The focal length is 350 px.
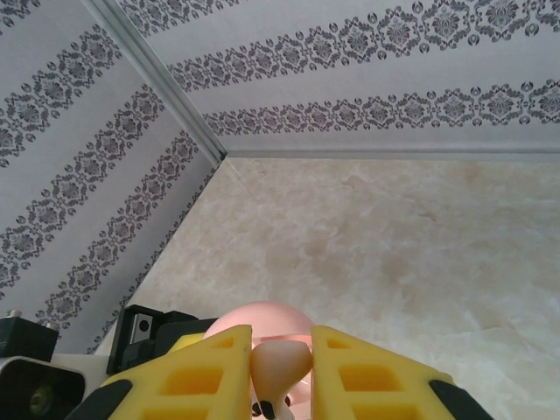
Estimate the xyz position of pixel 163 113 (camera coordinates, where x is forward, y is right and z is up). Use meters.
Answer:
(0.786, -0.268, 0.230)

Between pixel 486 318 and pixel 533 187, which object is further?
pixel 533 187

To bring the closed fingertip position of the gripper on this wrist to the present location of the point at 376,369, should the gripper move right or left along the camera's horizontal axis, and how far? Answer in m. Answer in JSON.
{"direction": "right", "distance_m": 0.019}

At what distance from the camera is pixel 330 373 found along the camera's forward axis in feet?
0.219

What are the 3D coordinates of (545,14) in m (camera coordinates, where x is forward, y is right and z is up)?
(0.380, 0.295, 0.222)

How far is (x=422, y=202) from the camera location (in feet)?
1.739

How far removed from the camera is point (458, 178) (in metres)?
0.526

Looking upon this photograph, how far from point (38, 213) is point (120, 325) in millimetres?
560

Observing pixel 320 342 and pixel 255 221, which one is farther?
pixel 255 221

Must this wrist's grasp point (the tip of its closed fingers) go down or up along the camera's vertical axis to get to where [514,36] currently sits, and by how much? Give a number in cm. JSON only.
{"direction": "up", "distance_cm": 24.9}

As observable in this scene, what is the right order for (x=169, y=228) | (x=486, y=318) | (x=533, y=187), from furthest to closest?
(x=169, y=228)
(x=533, y=187)
(x=486, y=318)

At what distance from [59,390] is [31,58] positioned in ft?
2.139

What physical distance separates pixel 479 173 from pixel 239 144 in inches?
21.38

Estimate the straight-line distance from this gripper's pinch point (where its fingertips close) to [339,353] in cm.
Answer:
2.3

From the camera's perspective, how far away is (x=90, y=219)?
68.4 centimetres

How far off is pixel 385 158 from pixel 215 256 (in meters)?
0.365

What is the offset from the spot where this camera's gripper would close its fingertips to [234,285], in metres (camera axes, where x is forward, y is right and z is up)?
(0.500, -0.079, -0.089)

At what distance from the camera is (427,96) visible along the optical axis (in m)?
0.525

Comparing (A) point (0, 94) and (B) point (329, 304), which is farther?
(A) point (0, 94)

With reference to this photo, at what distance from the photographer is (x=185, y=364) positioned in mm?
71

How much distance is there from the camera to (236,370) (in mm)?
68

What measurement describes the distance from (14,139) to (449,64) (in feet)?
2.265

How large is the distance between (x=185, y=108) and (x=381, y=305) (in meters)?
0.625

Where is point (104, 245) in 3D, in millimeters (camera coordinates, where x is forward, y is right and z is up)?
(712, -366, -66)

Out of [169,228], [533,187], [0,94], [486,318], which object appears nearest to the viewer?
[486,318]

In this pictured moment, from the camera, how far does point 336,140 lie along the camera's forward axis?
0.694 metres

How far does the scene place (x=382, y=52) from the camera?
499mm
